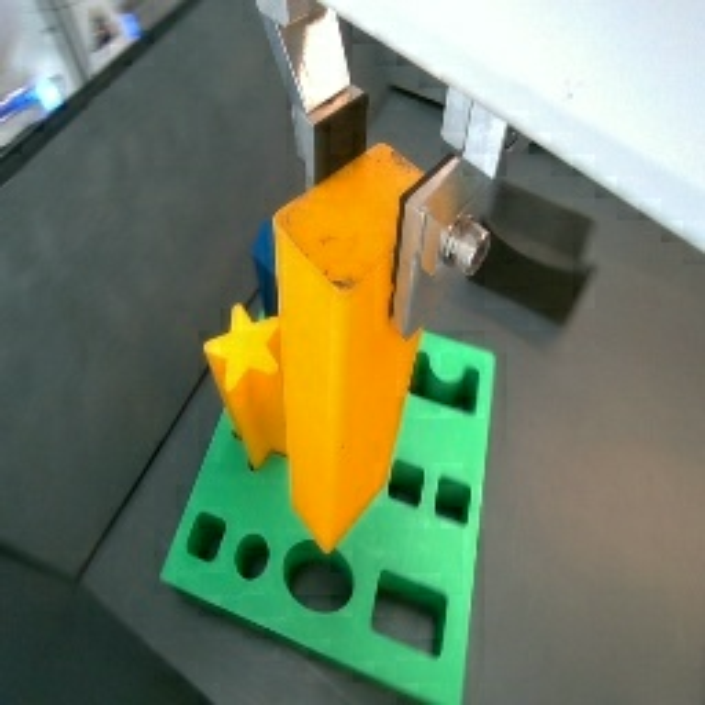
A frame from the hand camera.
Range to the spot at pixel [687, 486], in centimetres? about 40.3 centimetres
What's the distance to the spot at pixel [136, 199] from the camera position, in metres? about 0.415 metres
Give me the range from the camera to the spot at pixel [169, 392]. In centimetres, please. about 43.0 centimetres
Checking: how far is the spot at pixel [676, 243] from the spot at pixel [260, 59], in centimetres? about 54.2 centimetres
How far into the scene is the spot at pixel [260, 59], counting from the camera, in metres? about 0.516 metres
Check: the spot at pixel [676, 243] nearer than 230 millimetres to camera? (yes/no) no
